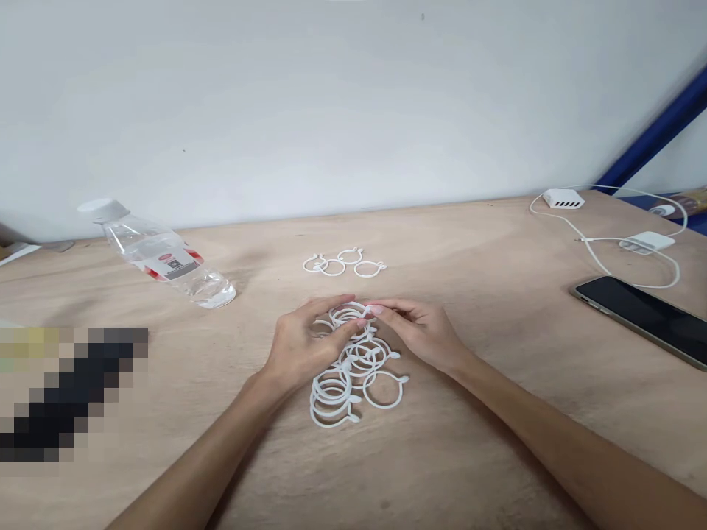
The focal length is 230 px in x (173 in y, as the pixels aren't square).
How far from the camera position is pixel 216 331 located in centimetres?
33.2

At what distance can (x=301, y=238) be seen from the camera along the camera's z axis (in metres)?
0.48

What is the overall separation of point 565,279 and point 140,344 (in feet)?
2.16

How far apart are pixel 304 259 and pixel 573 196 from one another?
2.001 ft

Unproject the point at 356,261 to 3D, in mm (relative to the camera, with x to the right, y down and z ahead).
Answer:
(5, -9, 420)

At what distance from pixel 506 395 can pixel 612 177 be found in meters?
0.72

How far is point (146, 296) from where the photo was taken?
0.39 meters

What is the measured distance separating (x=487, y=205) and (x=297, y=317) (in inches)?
22.01

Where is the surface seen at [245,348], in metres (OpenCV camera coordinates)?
(-0.146, 0.150, 0.306)

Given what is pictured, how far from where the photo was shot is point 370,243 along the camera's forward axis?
454mm

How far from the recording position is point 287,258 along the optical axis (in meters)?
0.44

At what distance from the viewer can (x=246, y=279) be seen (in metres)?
0.41

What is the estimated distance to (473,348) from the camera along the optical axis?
0.29 meters

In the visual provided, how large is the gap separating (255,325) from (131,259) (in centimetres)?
18.3

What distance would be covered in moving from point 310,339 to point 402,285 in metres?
0.20

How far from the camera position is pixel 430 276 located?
14.93 inches

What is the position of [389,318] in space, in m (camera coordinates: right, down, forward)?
(0.040, 0.078, 0.254)

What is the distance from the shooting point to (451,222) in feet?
1.64
